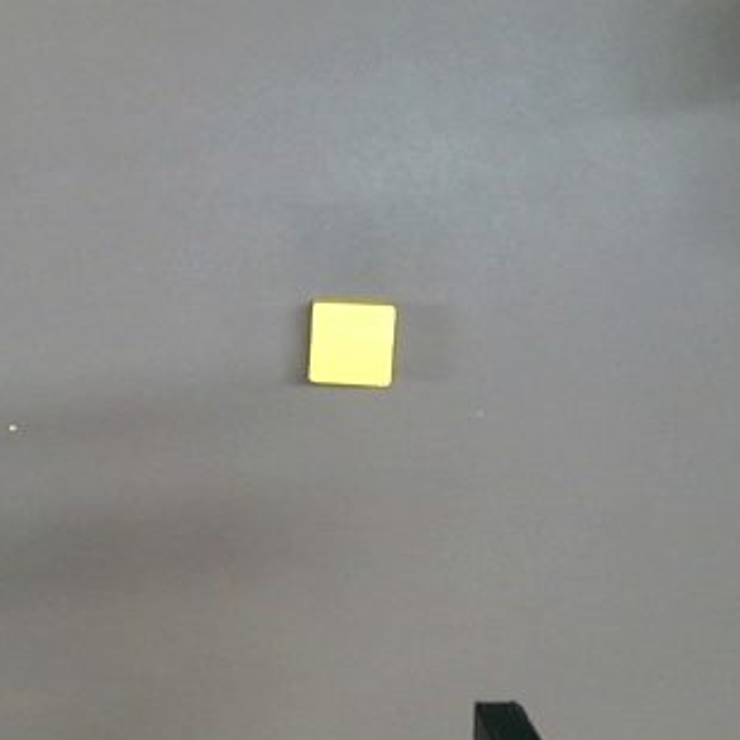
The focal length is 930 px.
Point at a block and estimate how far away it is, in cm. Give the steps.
Position in the image: (356, 342)
Edges: (308, 342), (394, 346)
Apparent size = √((394 − 308)² + (346 − 342)²) = 86 px
Physical size ≈ 5.2 cm
Depth = focal length × physical size ÷ apparent size = 930 × 5.2 ÷ 86 = 56.2 cm
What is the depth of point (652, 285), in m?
0.59
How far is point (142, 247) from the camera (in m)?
0.61
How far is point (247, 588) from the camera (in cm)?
63.5
